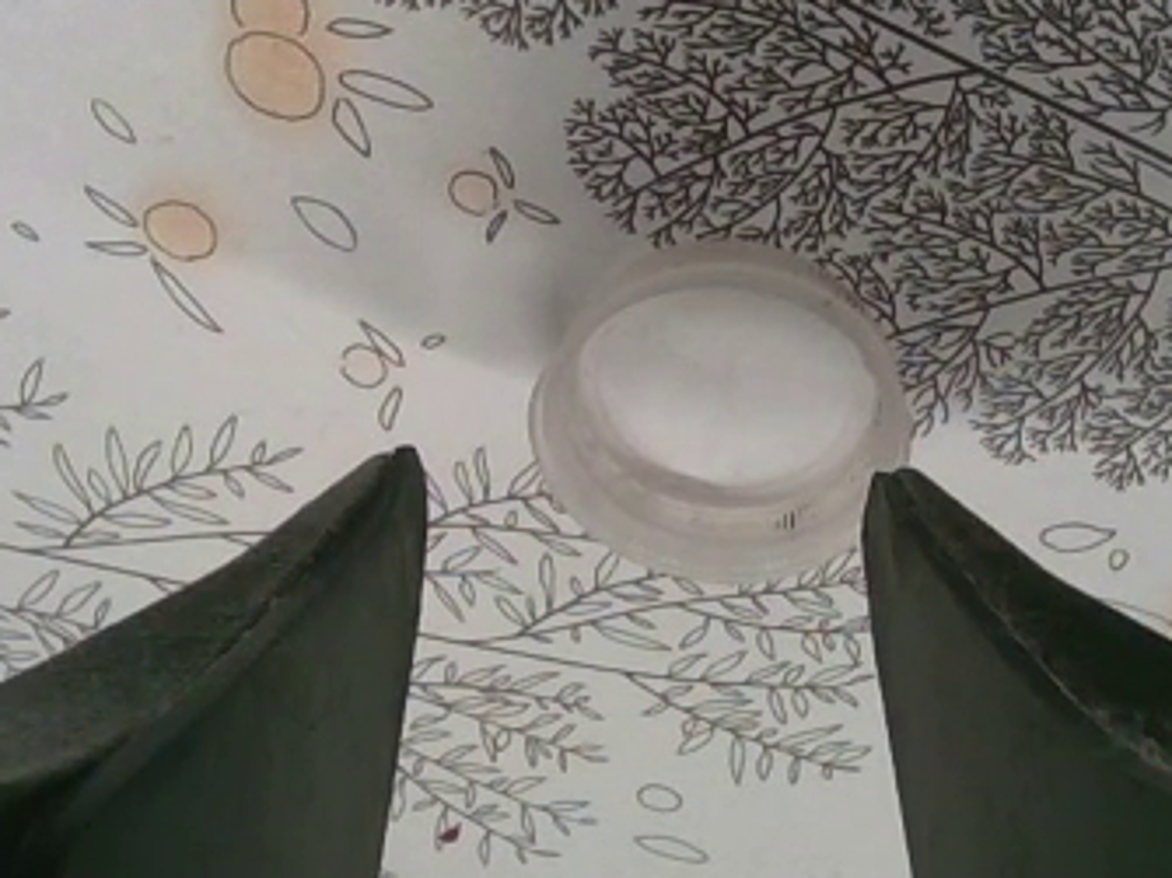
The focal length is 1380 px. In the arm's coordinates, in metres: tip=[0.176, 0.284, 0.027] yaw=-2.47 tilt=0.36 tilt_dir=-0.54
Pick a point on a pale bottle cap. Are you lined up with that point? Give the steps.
Pale bottle cap: at (711, 400)
Going straight down, the gripper lands at: (663, 398)
Error right in the image ~ 0.006 m
Error up in the image ~ 0.001 m
Image right, in the arm's axes = (cos(yaw), sin(yaw)) = (cos(-2.47), sin(-2.47)) = (-0.783, -0.622)
Image up, in the arm's axes = (-sin(yaw), cos(yaw)) = (0.622, -0.783)
Move = error right * image right + error up * image up = 0.006 * (-0.783, -0.622) + 0.001 * (0.622, -0.783) = (-0.004, -0.005) m
New position = tip + move = (0.176, 0.284) + (-0.004, -0.005) = (0.172, 0.279) m
Distance to move = sqrt((-0.004)**2 + (-0.005)**2) = 0.006 m
Lined up (within 0.02 m)? 0.006 < 0.02, so yes
